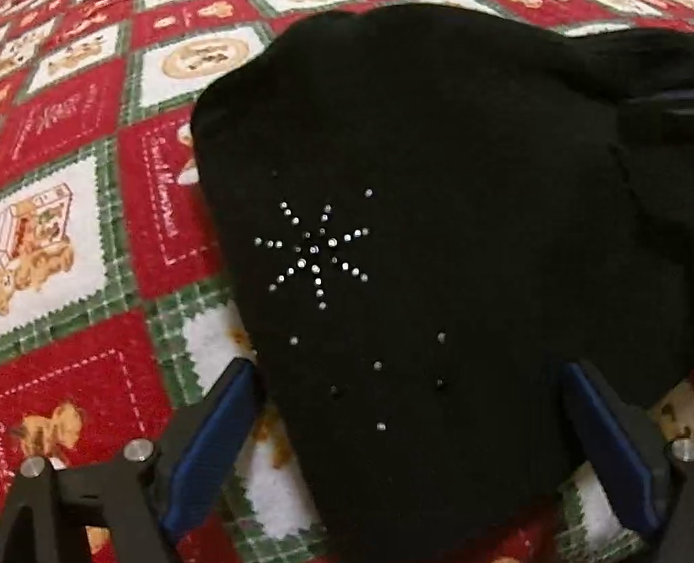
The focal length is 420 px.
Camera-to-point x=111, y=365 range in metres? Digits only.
0.122
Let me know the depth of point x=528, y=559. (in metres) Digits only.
0.102
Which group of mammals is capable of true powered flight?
Bats
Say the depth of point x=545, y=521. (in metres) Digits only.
0.105
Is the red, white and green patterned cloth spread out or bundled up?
The patterned cloth is spread out.
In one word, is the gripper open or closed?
Open
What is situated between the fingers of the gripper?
A black fabric item decorated with small shiny studs is between the fingers.
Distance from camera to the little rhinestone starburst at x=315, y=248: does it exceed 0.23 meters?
no
